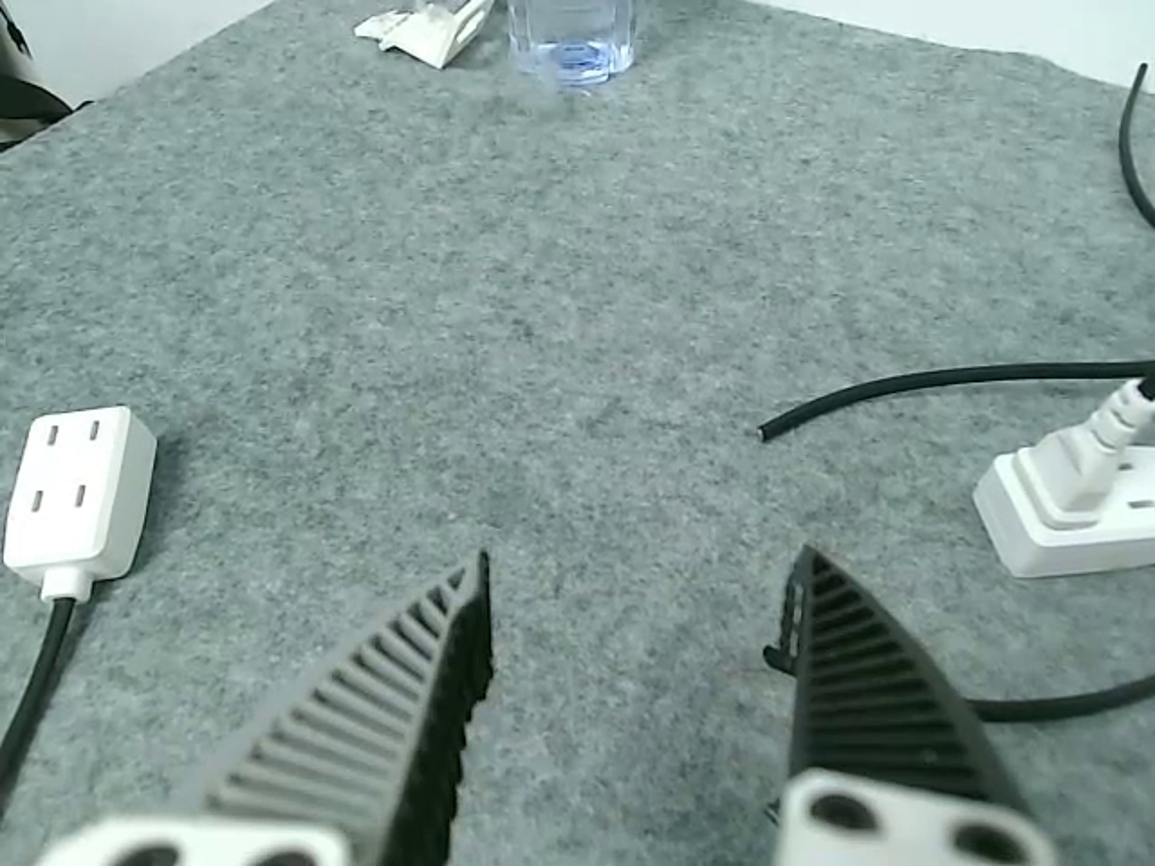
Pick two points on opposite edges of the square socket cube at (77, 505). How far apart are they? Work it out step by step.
Real span ≈ 5.6 cm
Edges: (60, 597), (97, 408)
Span in the image = sqrt((97 - 60)^2 + (597 - 408)^2) = 193 px
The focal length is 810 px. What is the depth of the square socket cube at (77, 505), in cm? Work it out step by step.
Depth = focal length * real span / span in the image = 810 * 5.6 / 193 = 23.5 cm
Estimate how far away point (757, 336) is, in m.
0.281
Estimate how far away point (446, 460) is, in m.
0.251
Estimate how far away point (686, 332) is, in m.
0.284
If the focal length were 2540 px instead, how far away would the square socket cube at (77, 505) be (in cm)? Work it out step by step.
Depth = focal length * real span / span in the image = 2540 * 5.6 / 193 = 73.7 cm
